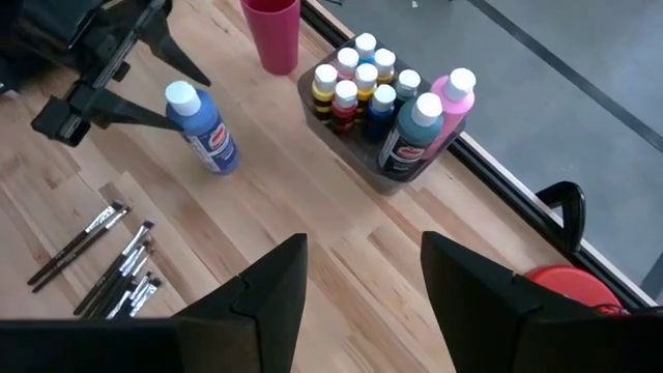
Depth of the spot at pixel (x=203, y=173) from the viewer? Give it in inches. 18.5 inches
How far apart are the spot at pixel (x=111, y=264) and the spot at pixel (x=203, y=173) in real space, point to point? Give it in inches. 6.3 inches
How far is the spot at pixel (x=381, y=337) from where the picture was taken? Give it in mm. 417 millimetres
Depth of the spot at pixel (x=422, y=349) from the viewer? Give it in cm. 41.5 centimetres
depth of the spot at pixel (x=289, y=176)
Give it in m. 0.477 metres
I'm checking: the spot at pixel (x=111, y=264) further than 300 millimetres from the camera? yes
